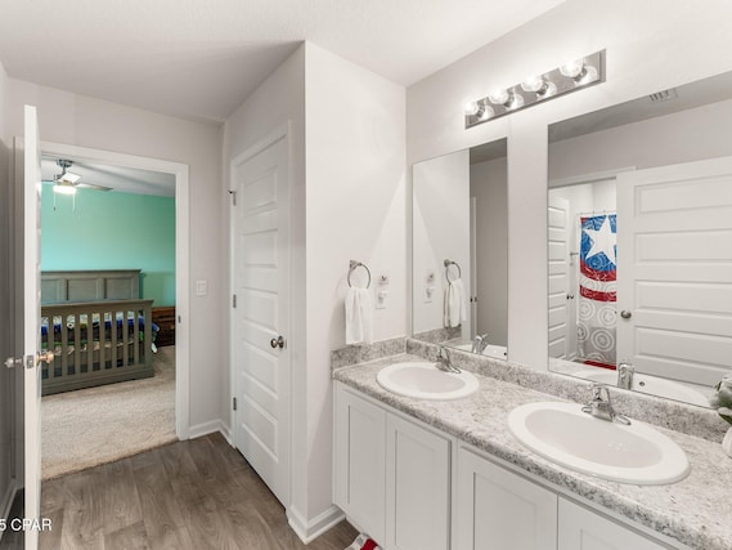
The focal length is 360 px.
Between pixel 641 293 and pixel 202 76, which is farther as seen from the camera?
pixel 202 76

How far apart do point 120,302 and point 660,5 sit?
4.95 m

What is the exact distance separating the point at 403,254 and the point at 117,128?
2168mm

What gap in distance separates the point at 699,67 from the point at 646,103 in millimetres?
157

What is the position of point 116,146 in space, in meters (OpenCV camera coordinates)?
(-1.73, -0.89, 2.48)

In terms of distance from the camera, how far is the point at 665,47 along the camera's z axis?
122 cm

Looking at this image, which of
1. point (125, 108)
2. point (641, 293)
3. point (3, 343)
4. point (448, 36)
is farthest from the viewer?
point (125, 108)

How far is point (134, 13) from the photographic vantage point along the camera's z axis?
61.2 inches

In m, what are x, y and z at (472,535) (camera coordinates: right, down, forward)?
(0.36, 0.88, 1.20)

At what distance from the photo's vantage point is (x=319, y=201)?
1.79 m

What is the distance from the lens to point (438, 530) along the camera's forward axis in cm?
132

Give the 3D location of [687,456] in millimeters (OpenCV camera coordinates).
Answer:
(941, 531, 1028)

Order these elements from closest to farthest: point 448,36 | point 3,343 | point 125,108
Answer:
point 448,36 < point 3,343 < point 125,108

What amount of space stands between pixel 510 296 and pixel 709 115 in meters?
0.93

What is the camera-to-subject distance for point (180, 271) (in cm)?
276

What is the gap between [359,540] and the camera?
1712 mm

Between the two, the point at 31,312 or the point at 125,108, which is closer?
the point at 31,312

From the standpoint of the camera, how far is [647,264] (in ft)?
4.21

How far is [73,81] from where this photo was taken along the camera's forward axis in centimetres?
217

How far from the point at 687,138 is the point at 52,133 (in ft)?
10.8

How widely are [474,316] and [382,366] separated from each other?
56 centimetres

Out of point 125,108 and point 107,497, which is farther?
point 125,108

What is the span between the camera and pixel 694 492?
0.87 metres
